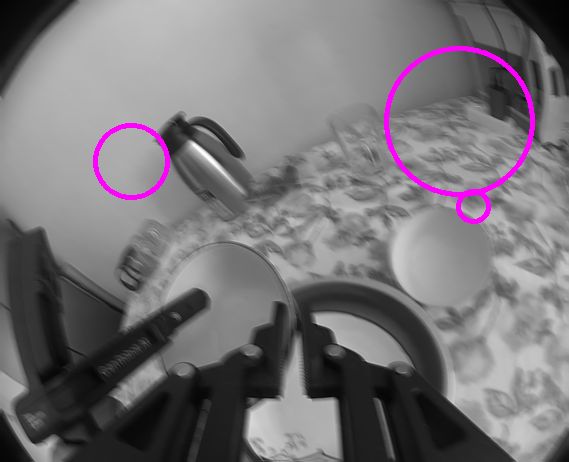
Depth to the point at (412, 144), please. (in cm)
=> approx. 33.6cm
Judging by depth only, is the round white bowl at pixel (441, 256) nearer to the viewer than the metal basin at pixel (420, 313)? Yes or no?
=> no
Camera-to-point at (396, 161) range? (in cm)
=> approx. 33.6cm
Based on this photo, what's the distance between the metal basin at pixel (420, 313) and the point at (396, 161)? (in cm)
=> approx. 28.9cm
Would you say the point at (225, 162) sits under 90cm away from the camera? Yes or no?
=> yes
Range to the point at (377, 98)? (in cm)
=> approx. 40.8cm
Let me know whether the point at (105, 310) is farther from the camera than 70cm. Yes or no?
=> yes
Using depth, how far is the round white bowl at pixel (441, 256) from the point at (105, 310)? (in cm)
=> approx. 181.3cm
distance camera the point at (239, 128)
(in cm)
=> approx. 48.4cm
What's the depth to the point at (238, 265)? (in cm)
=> approx. 15.0cm
